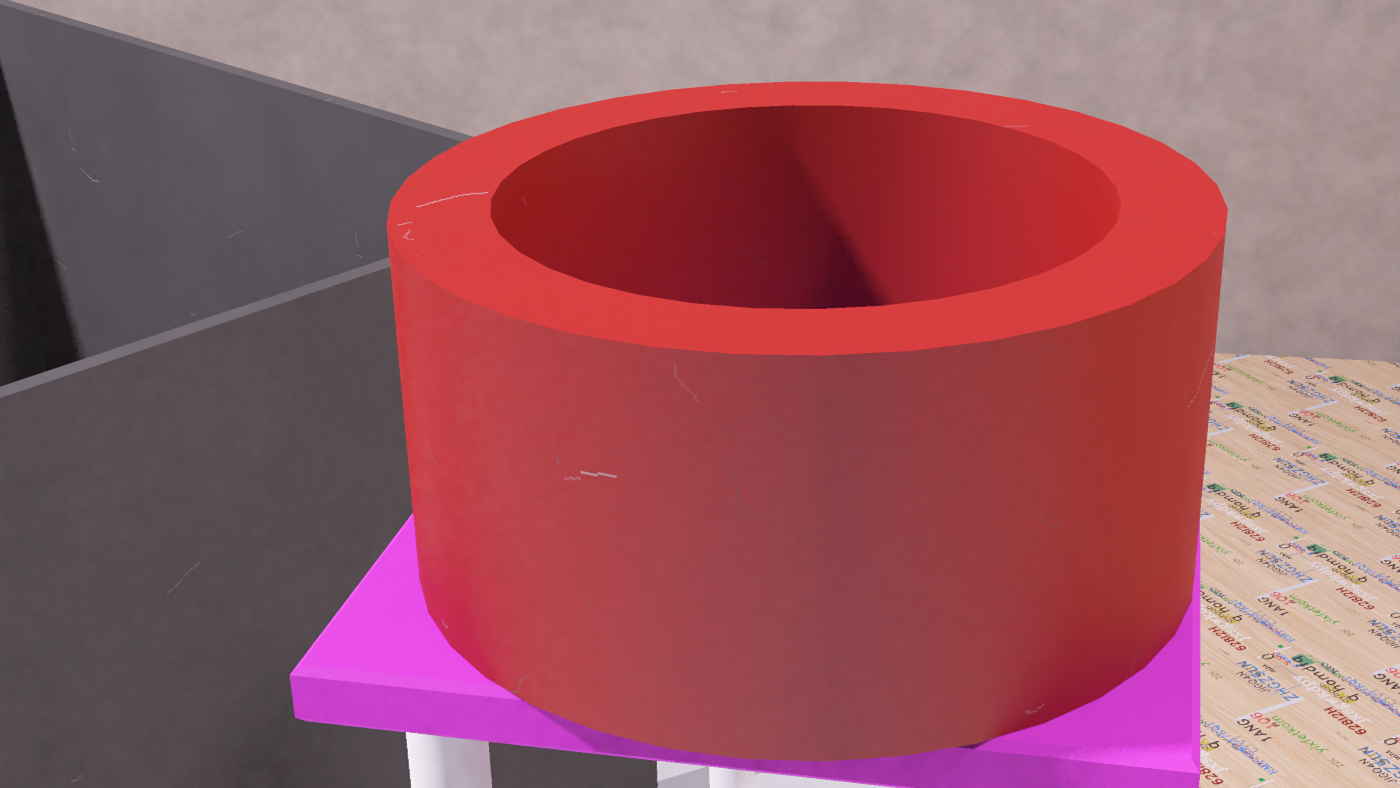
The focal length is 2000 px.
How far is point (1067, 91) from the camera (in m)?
2.88
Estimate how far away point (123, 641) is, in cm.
51.6
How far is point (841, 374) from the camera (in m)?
0.20
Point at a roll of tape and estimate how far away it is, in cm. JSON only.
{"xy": [807, 445], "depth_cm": 20.2}
